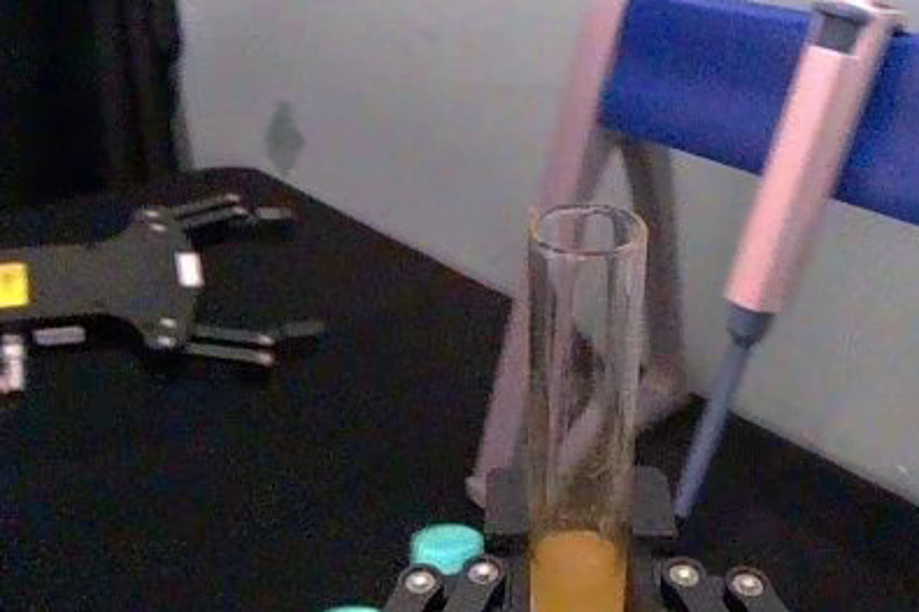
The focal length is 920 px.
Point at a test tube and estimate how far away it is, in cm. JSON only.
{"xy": [594, 264], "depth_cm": 11.9}
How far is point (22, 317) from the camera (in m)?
0.38
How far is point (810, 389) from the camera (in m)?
0.53
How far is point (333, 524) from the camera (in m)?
0.46
